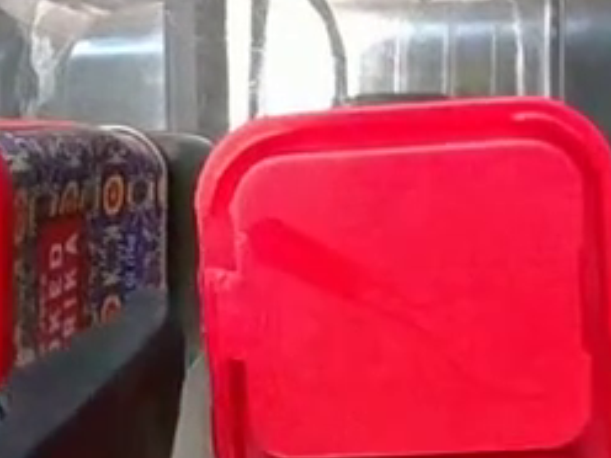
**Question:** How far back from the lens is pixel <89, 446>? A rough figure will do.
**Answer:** Around 8 centimeters.

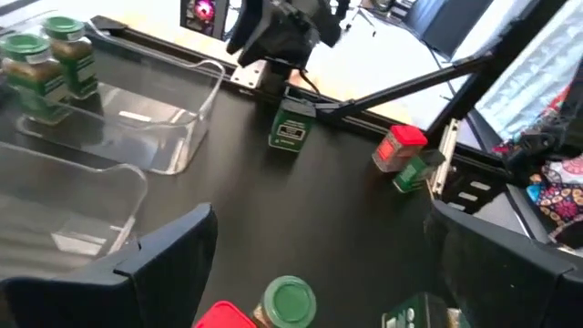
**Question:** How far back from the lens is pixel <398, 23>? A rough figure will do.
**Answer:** Around 400 centimeters.

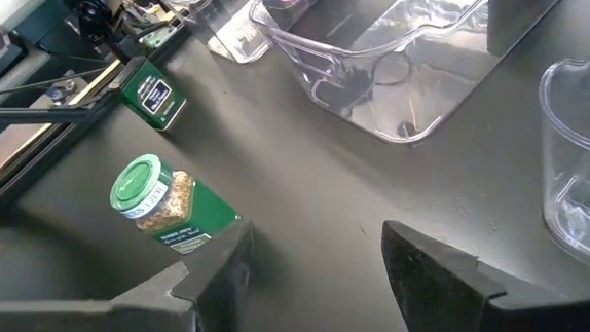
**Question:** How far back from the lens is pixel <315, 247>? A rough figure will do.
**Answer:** Around 27 centimeters.

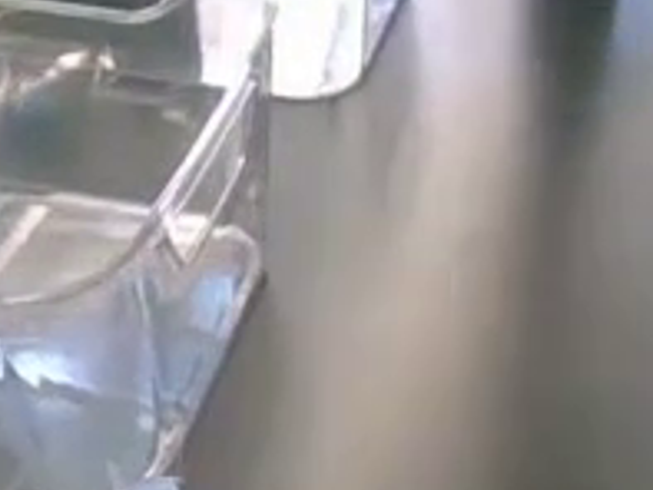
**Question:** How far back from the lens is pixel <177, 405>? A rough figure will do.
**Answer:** Around 37 centimeters.

